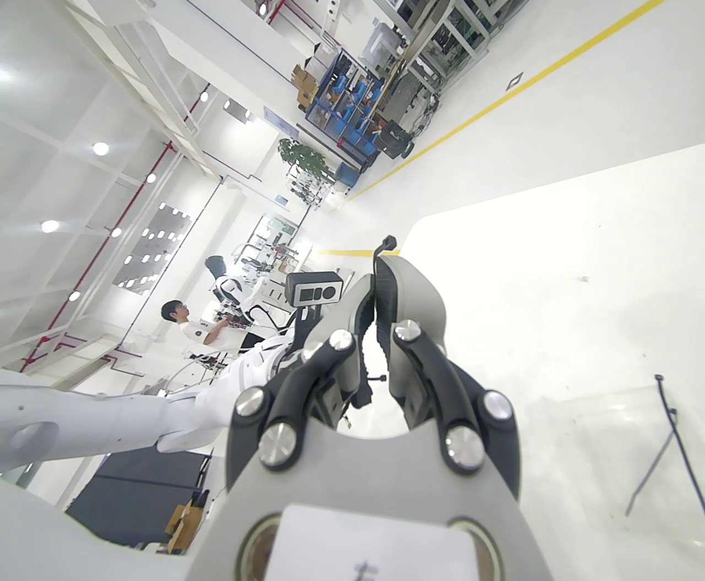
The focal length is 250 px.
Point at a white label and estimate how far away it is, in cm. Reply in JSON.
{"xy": [319, 543], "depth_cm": 4.4}
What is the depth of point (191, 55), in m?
3.71
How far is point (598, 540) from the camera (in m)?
0.21
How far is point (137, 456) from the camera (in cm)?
364.4
